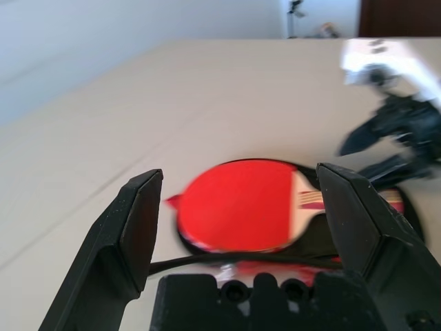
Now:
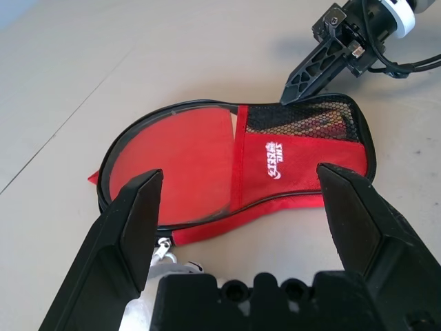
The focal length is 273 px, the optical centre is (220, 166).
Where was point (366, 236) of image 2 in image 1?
on the gripper
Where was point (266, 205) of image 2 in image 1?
hidden
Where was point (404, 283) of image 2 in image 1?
on the gripper
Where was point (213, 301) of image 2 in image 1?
on the gripper
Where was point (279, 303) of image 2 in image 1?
on the gripper
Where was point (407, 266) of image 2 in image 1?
on the gripper
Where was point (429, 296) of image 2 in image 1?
on the gripper
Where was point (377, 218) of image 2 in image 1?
on the gripper
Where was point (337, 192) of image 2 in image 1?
on the gripper
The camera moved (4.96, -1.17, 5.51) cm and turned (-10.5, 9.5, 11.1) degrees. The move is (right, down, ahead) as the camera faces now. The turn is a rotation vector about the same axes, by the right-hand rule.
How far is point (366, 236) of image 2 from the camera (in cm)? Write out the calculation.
Same point in image 1: it moves with the camera, so can't triangulate
Estimated depth ≈ 8.2 cm
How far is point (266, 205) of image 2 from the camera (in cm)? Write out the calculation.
Same point in image 1: hidden, so can't triangulate
Estimated depth ≈ 23.2 cm
